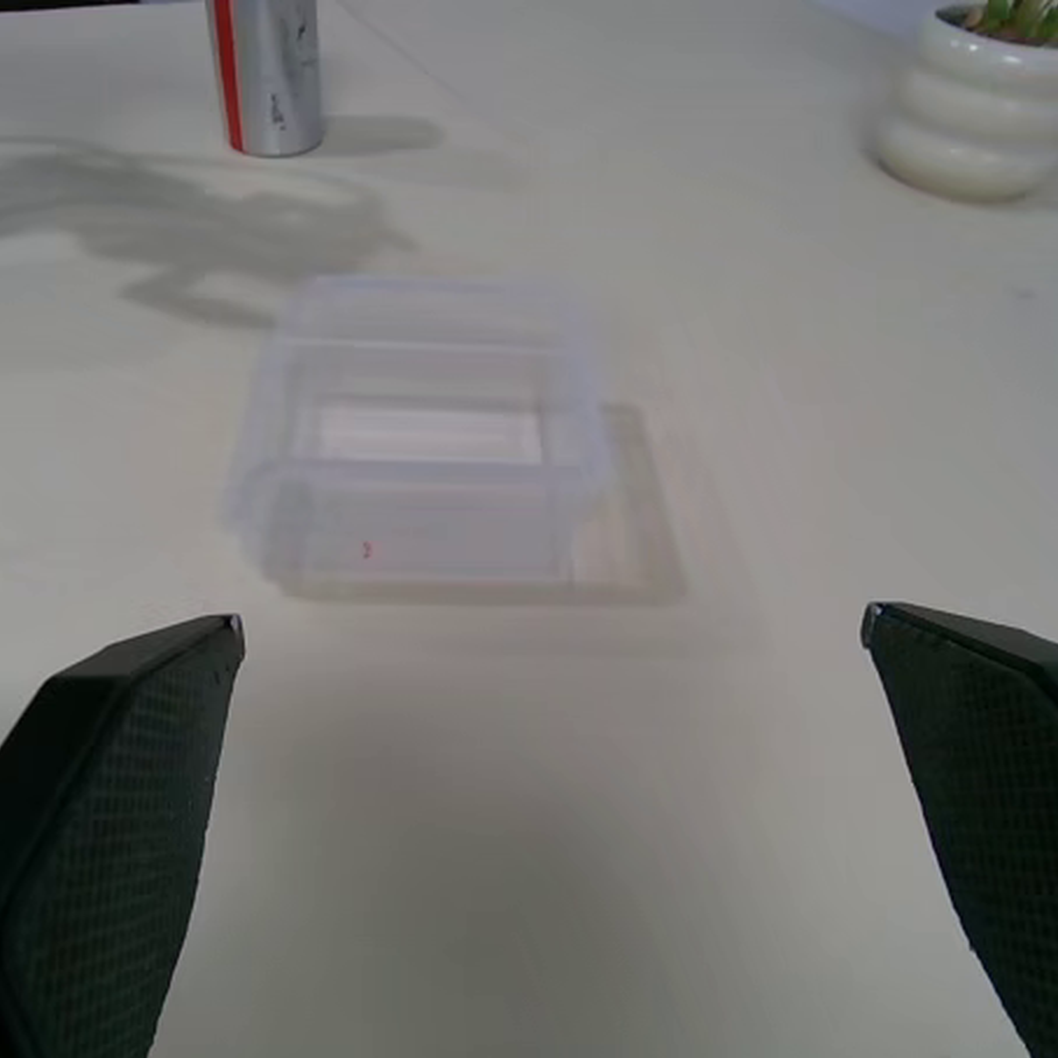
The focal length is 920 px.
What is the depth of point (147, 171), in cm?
45.0
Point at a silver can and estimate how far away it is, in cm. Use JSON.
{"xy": [266, 68], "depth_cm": 44.2}
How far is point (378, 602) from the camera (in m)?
0.255
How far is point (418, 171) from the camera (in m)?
0.475
